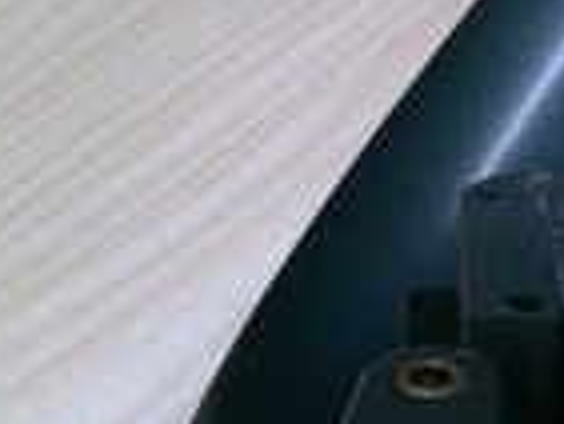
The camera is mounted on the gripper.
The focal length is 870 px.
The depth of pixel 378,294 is 11.0cm.
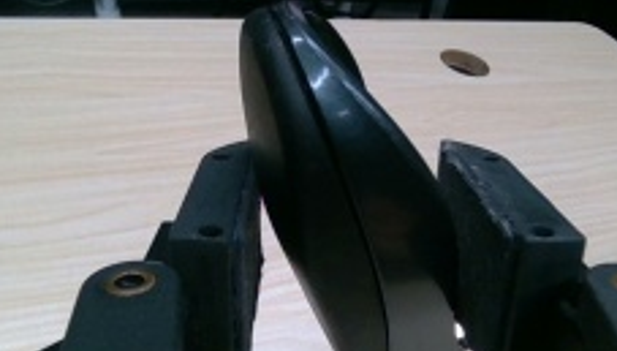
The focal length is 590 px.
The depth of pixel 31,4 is 171.9cm.
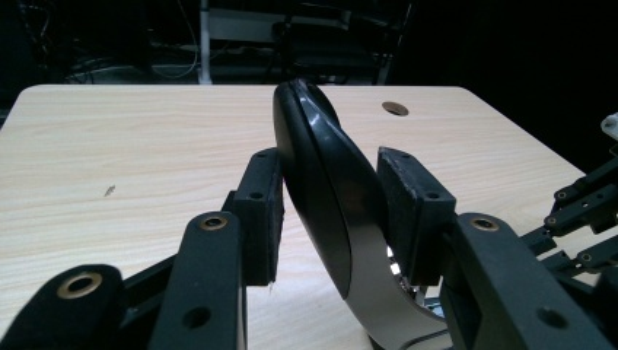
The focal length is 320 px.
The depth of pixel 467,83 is 146.0cm.
